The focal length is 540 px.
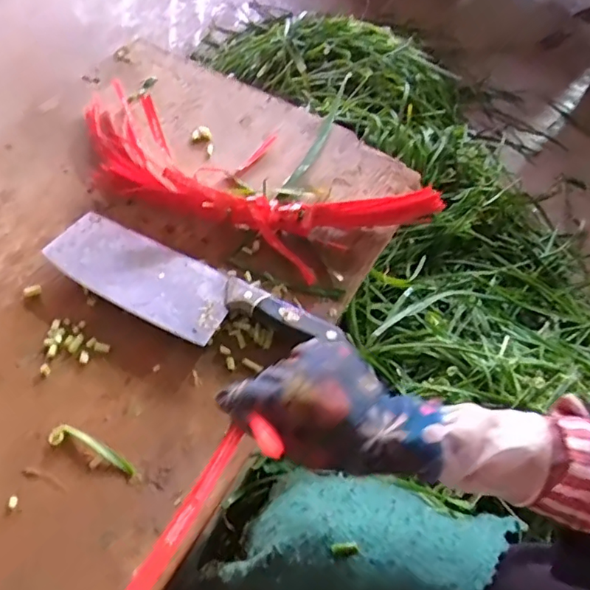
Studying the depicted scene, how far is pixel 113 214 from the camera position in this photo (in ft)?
1.819

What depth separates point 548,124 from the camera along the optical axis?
131.3 centimetres

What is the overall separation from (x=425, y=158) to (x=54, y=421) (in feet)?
2.390

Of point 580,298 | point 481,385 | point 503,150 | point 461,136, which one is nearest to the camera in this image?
point 481,385

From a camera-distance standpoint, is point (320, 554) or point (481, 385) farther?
point (481, 385)

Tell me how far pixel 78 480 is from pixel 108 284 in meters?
0.167

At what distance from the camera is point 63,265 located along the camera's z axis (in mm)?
482

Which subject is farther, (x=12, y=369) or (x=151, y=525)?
(x=12, y=369)

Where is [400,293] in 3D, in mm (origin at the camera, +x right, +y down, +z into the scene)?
(165, -2, 841)

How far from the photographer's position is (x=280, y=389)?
13.25 inches

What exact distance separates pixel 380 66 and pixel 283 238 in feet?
2.066

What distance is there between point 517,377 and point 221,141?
462 millimetres

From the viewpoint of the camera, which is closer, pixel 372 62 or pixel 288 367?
pixel 288 367

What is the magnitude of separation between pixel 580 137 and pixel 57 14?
1409mm

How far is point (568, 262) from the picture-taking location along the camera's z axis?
3.300 feet

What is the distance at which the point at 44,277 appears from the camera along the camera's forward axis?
50.2 centimetres

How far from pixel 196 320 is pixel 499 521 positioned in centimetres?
31.1

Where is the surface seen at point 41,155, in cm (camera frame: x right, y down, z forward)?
(-27.5, -15.2, 58.2)

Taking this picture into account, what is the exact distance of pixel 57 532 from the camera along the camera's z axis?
15.34 inches

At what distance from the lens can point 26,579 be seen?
372mm

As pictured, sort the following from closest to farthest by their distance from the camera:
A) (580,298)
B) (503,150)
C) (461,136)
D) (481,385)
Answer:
1. (481,385)
2. (580,298)
3. (461,136)
4. (503,150)

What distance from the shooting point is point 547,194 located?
3.875 ft

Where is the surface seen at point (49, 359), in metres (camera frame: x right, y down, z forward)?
(-0.208, 0.055, 0.454)
